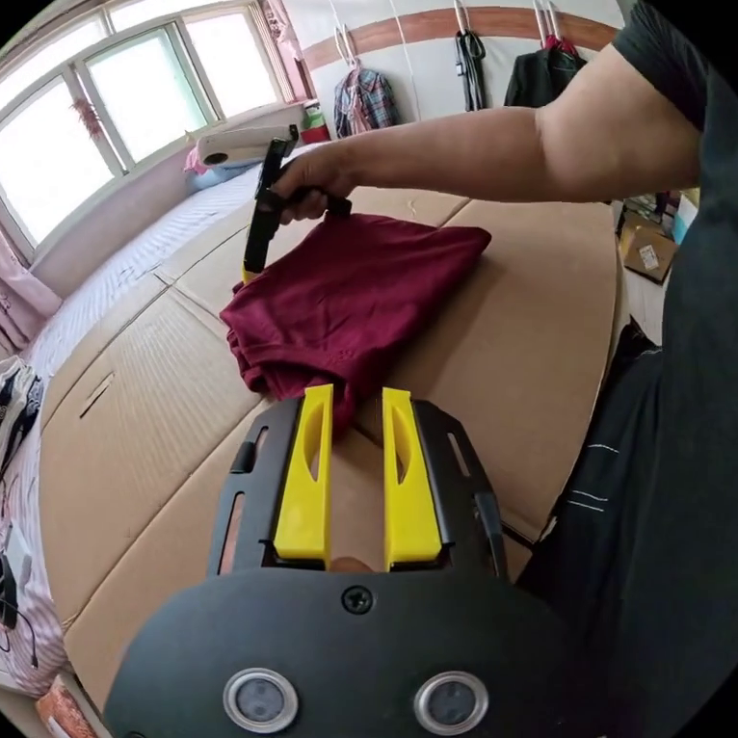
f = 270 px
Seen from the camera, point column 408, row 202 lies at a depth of 549 mm.
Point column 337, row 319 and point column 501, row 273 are 246 mm apart.
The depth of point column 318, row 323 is 318 mm.
